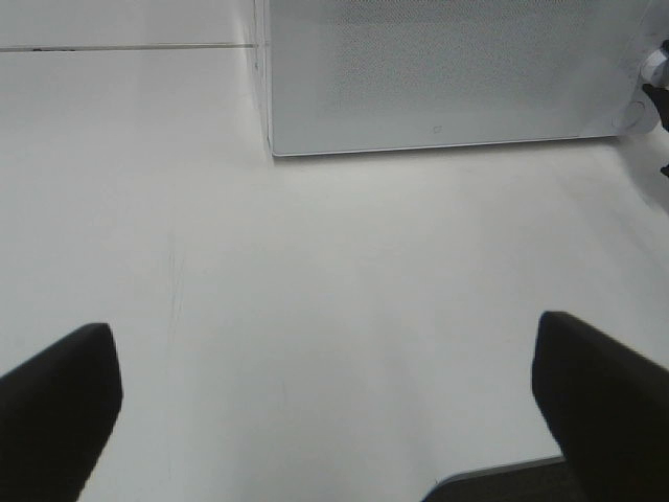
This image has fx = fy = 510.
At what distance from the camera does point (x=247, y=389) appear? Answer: 36.5 centimeters
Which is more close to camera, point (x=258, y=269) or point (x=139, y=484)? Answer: point (x=139, y=484)
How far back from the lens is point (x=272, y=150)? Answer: 50.2 centimeters
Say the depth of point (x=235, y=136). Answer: 54.7 centimeters
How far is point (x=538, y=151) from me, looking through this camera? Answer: 54.9 centimeters
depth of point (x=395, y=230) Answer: 46.4 centimeters
